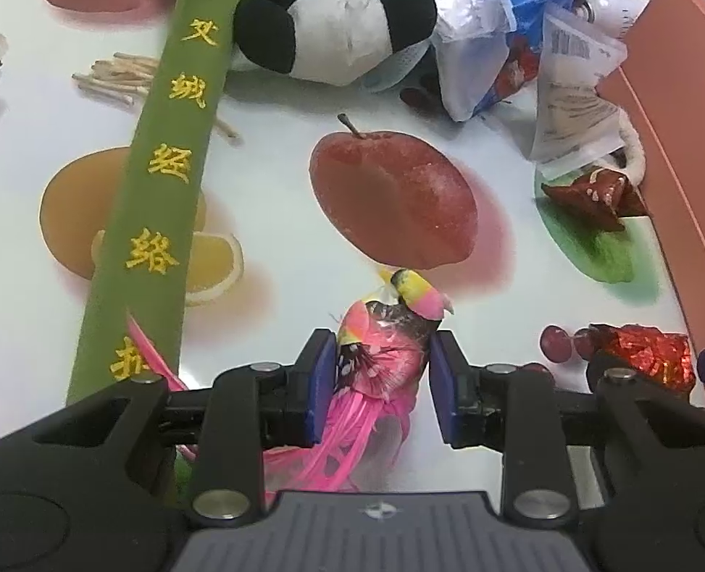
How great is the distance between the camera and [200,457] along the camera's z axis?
0.249 ft

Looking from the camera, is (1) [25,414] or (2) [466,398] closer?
(2) [466,398]

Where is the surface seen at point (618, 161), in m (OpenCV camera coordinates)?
(0.189, -0.085, 0.347)

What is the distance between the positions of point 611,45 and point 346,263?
227 millimetres

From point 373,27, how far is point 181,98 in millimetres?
100

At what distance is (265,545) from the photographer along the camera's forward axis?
0.057 meters

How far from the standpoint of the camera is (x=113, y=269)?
0.155 meters

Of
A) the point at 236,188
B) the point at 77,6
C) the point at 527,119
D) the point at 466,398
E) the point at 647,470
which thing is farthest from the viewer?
the point at 527,119

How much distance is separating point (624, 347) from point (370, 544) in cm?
19.4

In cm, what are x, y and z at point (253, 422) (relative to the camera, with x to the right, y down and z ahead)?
(-1.6, 2.3, 8.8)

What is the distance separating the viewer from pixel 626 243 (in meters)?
0.300

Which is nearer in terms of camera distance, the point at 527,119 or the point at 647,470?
the point at 647,470

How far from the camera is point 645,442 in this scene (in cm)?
7.3

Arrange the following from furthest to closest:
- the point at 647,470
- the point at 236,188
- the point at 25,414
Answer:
1. the point at 236,188
2. the point at 25,414
3. the point at 647,470

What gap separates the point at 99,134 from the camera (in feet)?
0.682

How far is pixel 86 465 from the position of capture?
6.8 cm

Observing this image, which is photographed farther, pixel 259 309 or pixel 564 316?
pixel 564 316

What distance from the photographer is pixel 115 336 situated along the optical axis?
14.5cm

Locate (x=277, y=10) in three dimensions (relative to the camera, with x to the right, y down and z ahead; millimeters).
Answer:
(-37, -127, 228)

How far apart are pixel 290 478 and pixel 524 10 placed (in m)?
0.246

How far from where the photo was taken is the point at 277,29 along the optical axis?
0.748 ft

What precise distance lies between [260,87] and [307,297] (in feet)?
0.389

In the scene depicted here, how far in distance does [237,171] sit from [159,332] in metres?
0.097
